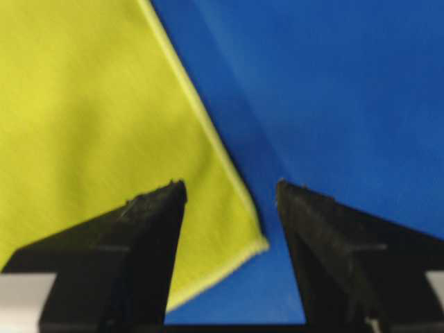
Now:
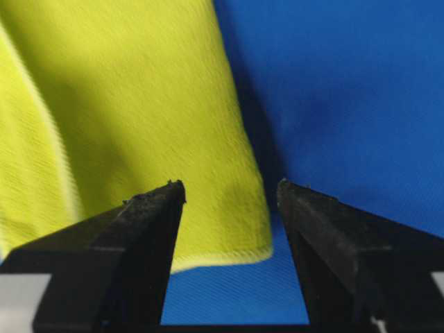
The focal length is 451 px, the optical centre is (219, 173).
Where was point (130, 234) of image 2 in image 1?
on the gripper
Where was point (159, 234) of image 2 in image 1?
on the gripper
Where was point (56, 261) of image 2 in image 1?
on the gripper
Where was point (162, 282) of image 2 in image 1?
on the gripper
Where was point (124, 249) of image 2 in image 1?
on the gripper
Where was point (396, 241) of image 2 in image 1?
on the gripper
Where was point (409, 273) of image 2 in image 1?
on the gripper
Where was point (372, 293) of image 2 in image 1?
on the gripper
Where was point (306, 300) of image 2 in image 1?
on the gripper
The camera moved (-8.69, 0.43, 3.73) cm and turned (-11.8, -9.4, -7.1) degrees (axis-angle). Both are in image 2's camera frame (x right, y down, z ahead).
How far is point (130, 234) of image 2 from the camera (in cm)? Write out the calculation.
In image 1: it moves with the camera, so can't triangulate
Depth: about 9.6 cm
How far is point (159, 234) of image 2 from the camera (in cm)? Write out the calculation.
In image 1: it moves with the camera, so can't triangulate
Depth: about 11.5 cm
